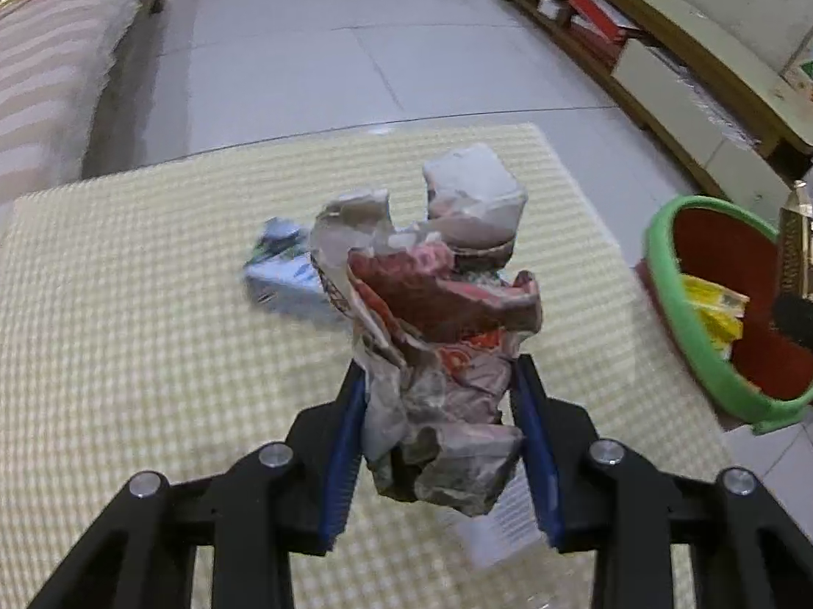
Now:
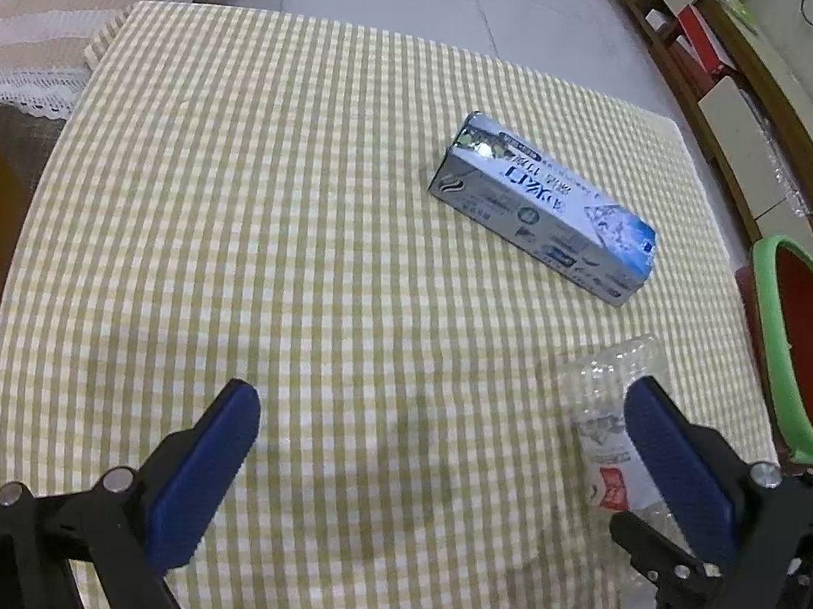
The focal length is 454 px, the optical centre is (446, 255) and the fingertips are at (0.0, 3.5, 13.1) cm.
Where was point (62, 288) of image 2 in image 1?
[19, 457]
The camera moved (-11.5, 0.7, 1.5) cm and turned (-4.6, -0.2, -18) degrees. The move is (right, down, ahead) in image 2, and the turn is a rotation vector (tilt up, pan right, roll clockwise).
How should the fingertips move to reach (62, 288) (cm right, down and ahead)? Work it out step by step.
In image 1: (19, 457)
Lens distortion: too large to triangulate
Estimated depth ≈ 16.1 cm
Right of the camera ≈ -18.6 cm
Down from the camera ≈ 1.6 cm
From the fingertips = (right, down, depth) - fingertips = (-18.6, 1.6, 16.1) - (0.0, 3.5, 13.1) = (-18.6, -1.9, 3.0) cm
If I closed now, would that point be between the fingertips? no
